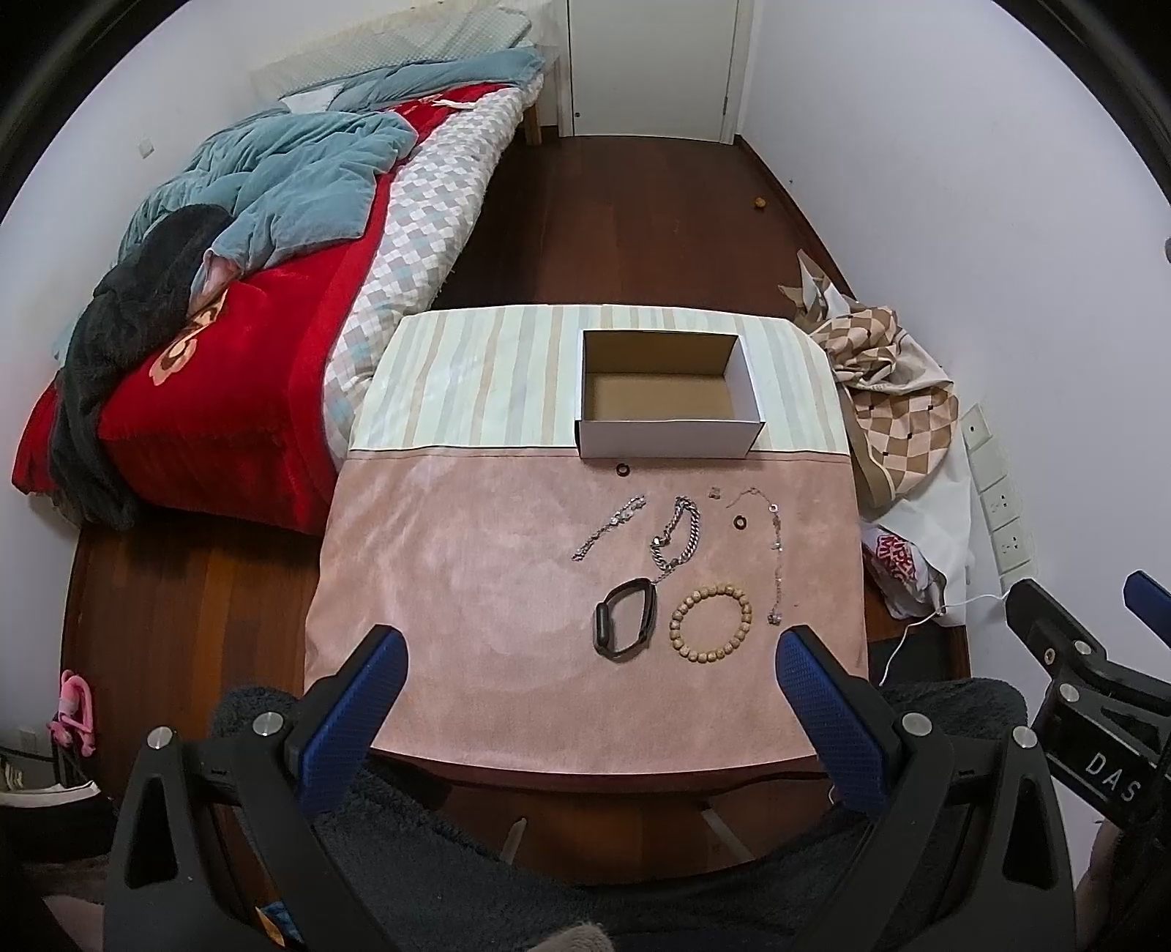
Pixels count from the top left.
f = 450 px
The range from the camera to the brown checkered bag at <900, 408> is seventy-six centimetres.
